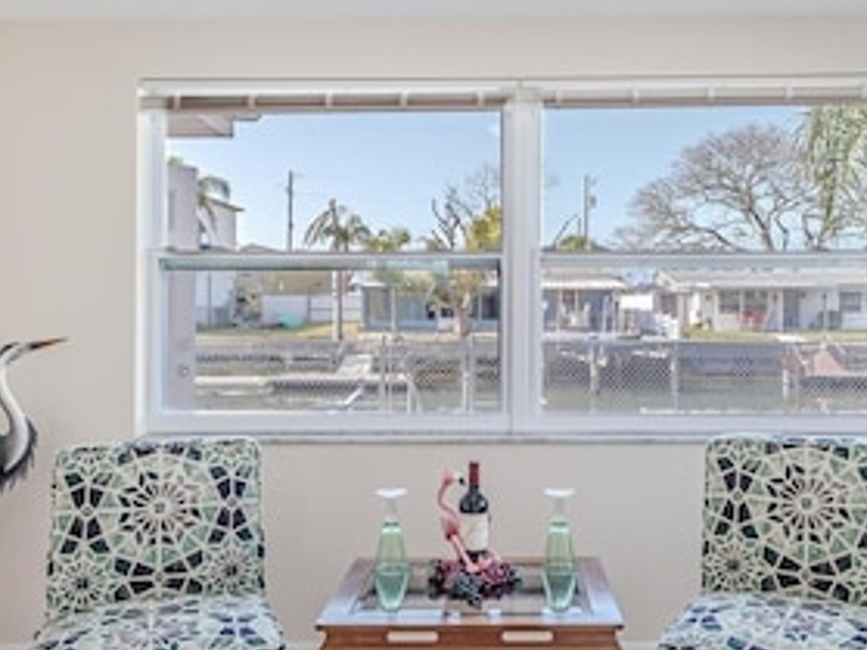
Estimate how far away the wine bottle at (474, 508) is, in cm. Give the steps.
Edge pixels: (470, 460), (475, 556)
Physical size ≈ 26.6 cm
Apparent size = √((475 - 470)² + (556 - 460)²) = 96 px
Focal length ≈ 990 px
Depth = focal length × physical size / apparent size = 990 × 26.6 / 96 = 274.3 cm
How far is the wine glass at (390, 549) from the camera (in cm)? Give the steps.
Edge pixels: (392, 487), (391, 610)
Physical size ≈ 32.0 cm
Apparent size = √((392 - 391)² + (610 - 487)²) = 123 px
Depth = focal length × physical size / apparent size = 990 × 32.0 / 123 = 257.6 cm
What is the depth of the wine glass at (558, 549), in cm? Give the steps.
Edge pixels: (560, 488), (559, 611)
Physical size ≈ 31.9 cm
Apparent size = √((560 - 559)² + (611 - 488)²) = 123 px
Depth = focal length × physical size / apparent size = 990 × 31.9 / 123 = 256.8 cm
